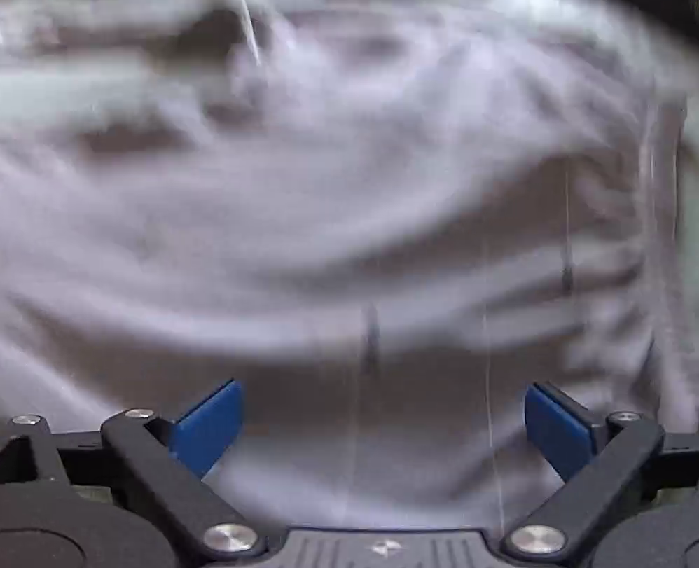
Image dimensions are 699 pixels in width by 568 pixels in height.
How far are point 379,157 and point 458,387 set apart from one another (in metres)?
0.126

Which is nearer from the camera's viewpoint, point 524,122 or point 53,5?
point 524,122

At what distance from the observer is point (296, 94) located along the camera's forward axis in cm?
29.0

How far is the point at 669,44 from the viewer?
406 millimetres

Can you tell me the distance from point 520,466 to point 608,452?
0.077 m

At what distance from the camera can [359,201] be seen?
225 mm

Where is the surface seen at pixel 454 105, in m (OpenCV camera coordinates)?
(0.060, -0.104, 0.288)

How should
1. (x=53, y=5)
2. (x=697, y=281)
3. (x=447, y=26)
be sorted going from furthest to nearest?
1. (x=53, y=5)
2. (x=447, y=26)
3. (x=697, y=281)

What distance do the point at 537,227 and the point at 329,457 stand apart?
0.125m

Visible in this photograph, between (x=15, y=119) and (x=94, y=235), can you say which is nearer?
(x=94, y=235)

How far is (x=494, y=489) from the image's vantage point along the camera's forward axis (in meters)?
0.143

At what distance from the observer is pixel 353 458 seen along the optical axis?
0.154m

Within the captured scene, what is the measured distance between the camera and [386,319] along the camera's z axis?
184 mm

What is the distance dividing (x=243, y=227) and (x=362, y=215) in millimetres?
51

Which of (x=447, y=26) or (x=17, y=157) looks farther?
(x=447, y=26)

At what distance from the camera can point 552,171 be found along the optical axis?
21.5 cm

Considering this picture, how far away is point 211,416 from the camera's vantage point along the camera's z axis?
0.119 m

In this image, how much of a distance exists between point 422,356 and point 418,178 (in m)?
0.094

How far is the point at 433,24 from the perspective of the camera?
15.65 inches

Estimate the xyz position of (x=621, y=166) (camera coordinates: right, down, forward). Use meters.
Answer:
(0.133, -0.058, 0.227)

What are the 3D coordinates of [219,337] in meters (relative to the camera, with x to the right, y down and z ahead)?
(-0.047, 0.019, 0.183)

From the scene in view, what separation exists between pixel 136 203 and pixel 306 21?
0.819 ft

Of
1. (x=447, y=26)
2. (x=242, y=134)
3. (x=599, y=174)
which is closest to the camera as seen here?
(x=599, y=174)
